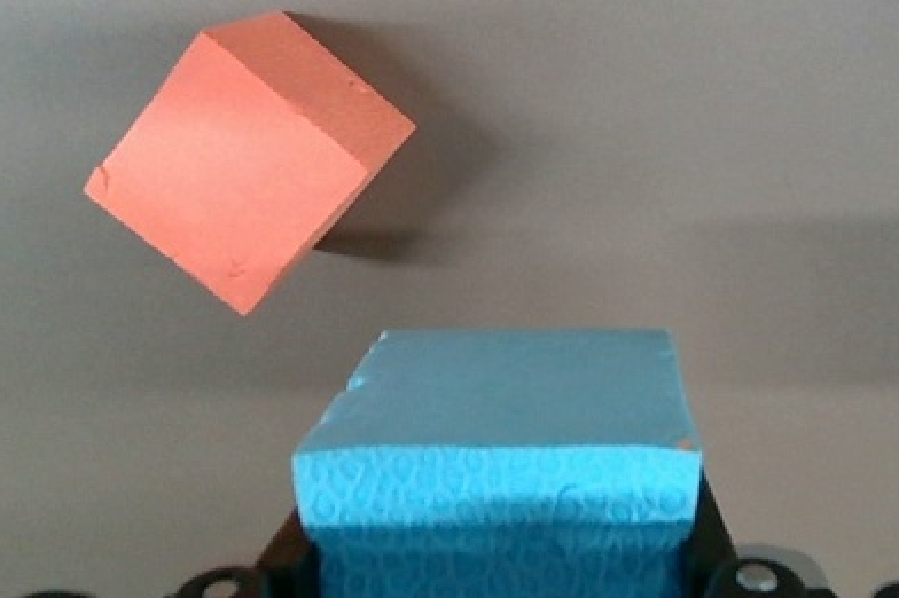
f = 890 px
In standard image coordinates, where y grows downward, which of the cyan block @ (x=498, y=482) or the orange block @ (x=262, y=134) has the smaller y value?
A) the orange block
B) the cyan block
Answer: A) the orange block
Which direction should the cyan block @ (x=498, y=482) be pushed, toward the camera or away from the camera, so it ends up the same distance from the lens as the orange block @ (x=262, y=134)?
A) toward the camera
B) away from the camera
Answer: B) away from the camera
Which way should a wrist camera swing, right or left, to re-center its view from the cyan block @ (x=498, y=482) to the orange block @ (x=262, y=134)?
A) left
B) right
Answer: A) left
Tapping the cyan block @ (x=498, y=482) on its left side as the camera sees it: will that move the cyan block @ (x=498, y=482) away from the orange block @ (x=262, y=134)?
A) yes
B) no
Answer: A) yes
